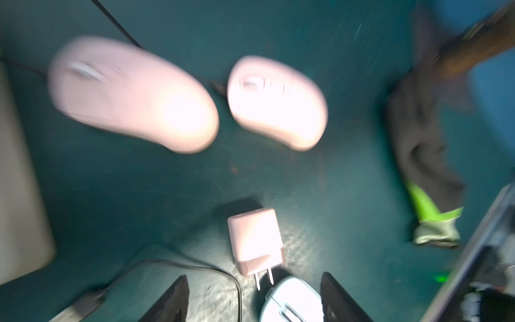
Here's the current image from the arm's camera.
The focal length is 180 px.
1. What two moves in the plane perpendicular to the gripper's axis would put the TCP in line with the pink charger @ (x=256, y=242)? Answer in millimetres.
right 2, down 23
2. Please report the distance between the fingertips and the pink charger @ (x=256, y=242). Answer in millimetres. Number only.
49
